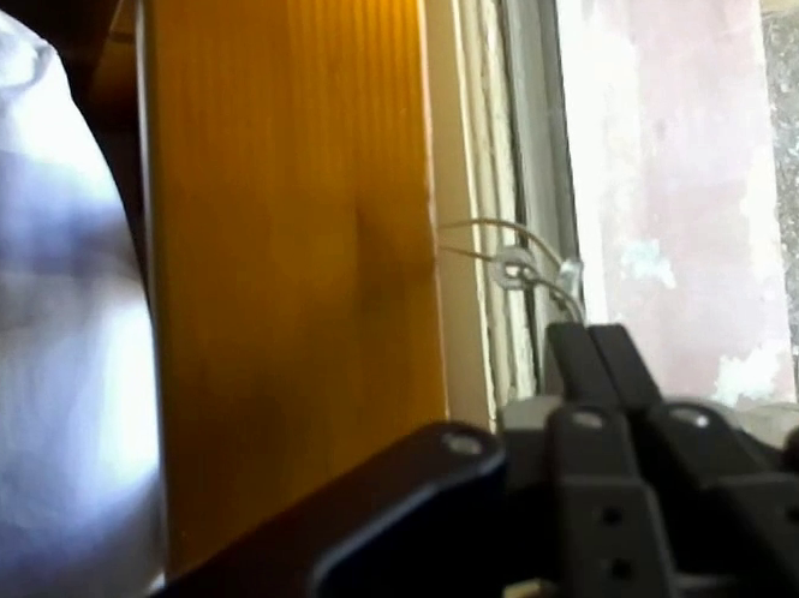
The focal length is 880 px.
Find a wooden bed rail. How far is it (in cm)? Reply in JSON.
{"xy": [297, 199], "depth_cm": 19.0}
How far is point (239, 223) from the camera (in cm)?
18.4
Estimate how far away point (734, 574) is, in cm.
10.0
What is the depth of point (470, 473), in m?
0.116
